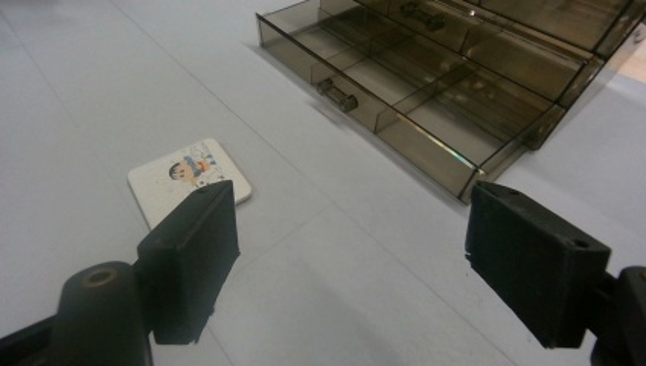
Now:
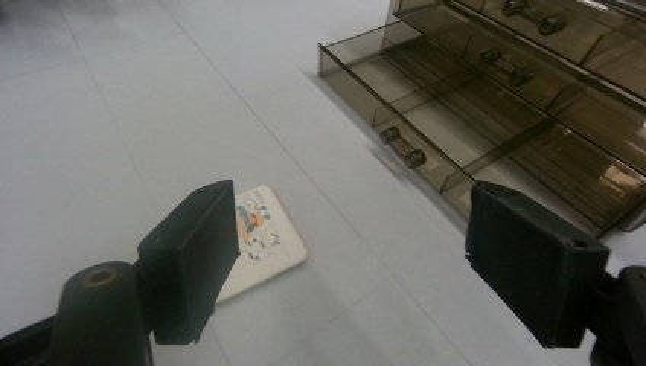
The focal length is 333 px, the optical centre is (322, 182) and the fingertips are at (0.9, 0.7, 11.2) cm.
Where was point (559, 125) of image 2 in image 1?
[479, 67]
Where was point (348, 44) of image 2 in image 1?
[285, 15]
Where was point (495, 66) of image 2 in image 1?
[414, 17]
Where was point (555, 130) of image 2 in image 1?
[476, 73]
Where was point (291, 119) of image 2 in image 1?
[235, 84]
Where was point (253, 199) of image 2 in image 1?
[199, 149]
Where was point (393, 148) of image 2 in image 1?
[329, 97]
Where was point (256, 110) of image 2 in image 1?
[201, 79]
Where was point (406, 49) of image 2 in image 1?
[343, 19]
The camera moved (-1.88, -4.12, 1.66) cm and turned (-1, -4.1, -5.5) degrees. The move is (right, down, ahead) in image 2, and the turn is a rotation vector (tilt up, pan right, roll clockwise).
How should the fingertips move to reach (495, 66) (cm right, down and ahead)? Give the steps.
Match in image 1: (414, 17)
Lens distortion: small
With the camera's turn undone = (414, 17) rotated by (1, 4.1, 5.5) degrees = (457, 17)
Shift in y = 17 - 66 = -49 px
Pixels from centre = 17 - 182 = -165 px
Depth = (focal length * move down - pixels from centre * move ahead) / shift = (333 * (-4.12) - (-165) * 1.66) / (-49) = (-1371.96 - (-273.9)) / (-49) = -1098.06 / (-49) = 22.4 cm
Right of the camera: about 11.8 cm
Down from the camera: about -7.9 cm
From the fingertips = (right, down, depth) - fingertips = (11.8, -7.9, 22.4) - (0.9, 0.7, 11.2) = (10.9, -8.6, 11.2) cm
Would closing now pinch that exact spot? no
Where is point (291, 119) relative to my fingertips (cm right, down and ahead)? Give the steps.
Match in image 1: (235, 84)
Lens distortion: small
With the camera's turn undone = (235, 84) rotated by (1, 4.1, 5.5) degrees = (269, 72)
Shift in y = 72 - 119 = -47 px
Pixels from centre = 72 - 182 = -110 px
Depth = (focal length * move down - pixels from centre * move ahead) / shift = (333 * (-4.12) - (-110) * 1.66) / (-47) = (-1371.96 - (-182.6)) / (-47) = -1189.36 / (-47) = 25.3 cm
Right of the camera = (x - centre x) * depth / focal length = (291 - 322) * 25.3 / 333 = -2.4 cm
Down from the camera = (y - centre y) * depth / focal length = (119 - 182) * 25.3 / 333 = -4.8 cm
From the fingertips = (right, down, depth) - fingertips = (-2.4, -4.8, 25.3) - (0.9, 0.7, 11.2) = (-3.3, -5.5, 14.1) cm
Would closing now pinch that exact spot? no
